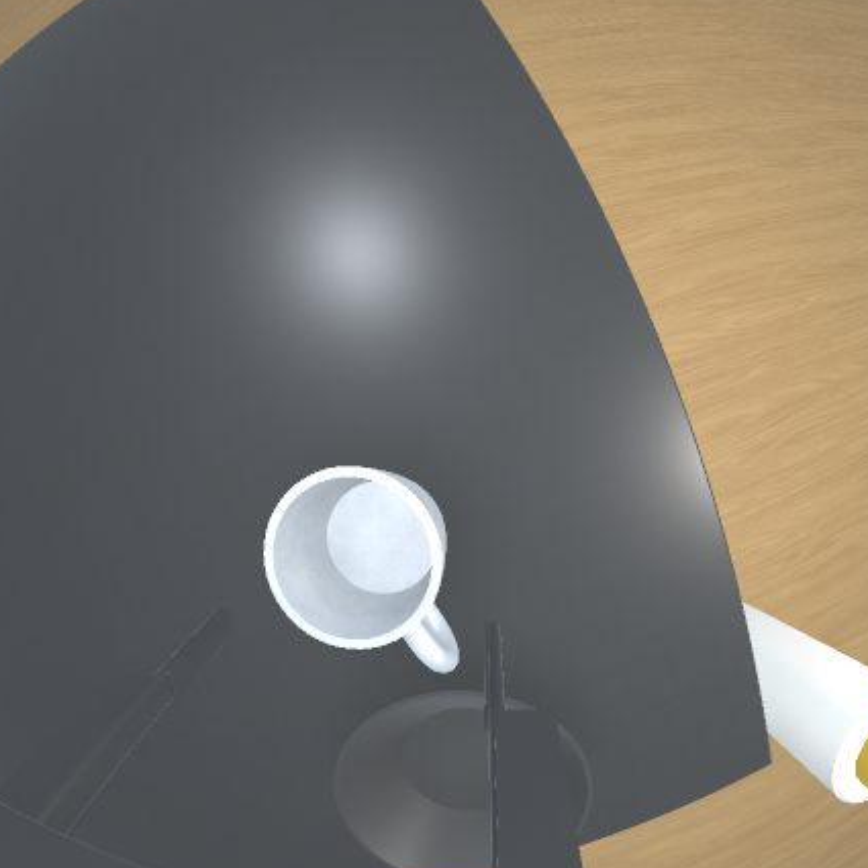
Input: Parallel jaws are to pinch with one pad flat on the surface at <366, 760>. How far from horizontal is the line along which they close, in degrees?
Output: 34
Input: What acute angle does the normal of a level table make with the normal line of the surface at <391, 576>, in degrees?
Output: 0
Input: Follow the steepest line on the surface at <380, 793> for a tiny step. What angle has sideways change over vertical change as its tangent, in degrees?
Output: 34
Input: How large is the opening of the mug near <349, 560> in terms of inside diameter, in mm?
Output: 63
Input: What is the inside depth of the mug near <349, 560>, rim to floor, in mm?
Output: 64
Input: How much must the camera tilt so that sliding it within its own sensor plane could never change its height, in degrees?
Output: 7
